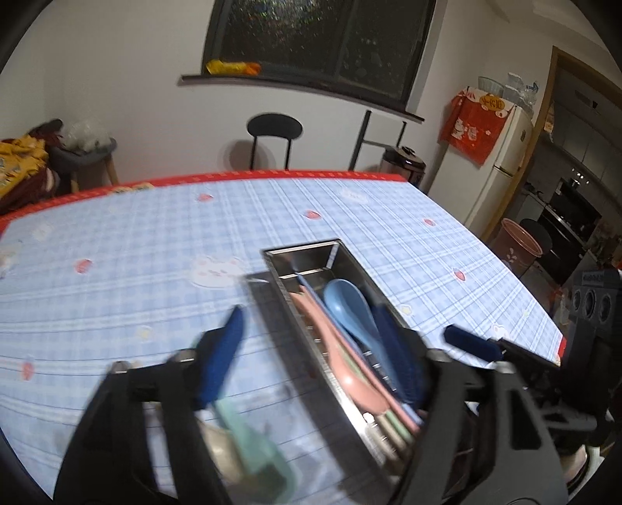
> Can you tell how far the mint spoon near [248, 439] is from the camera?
0.124 m
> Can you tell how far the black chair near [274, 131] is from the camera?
0.944 m
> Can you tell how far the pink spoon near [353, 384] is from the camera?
0.171 m
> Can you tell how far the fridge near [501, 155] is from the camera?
1.152 m
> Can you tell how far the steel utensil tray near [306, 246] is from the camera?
0.259 m
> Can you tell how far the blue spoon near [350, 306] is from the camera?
0.242 m
